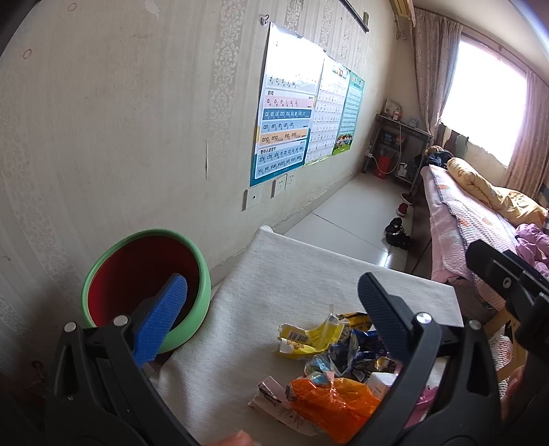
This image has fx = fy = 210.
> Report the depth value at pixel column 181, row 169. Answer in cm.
Around 49.3 cm.
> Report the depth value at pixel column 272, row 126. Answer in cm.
Around 70.3 cm.
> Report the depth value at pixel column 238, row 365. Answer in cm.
Around 23.2 cm.
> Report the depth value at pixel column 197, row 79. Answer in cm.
Around 39.4 cm.
